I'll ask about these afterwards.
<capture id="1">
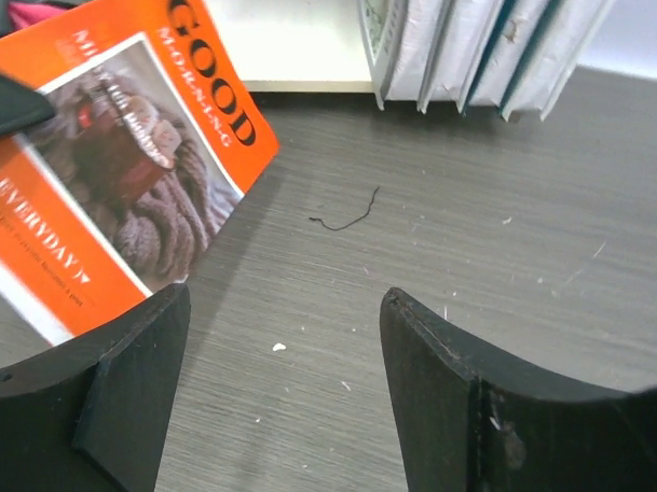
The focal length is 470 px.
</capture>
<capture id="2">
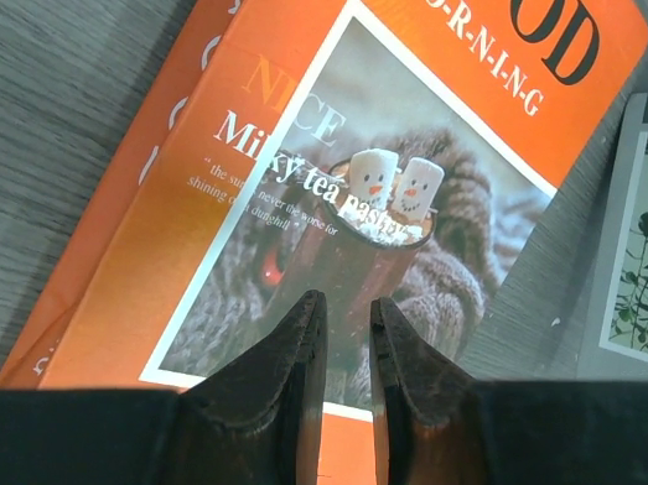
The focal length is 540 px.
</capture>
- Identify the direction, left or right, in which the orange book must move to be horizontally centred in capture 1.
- right
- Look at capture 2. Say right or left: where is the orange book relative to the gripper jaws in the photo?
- right
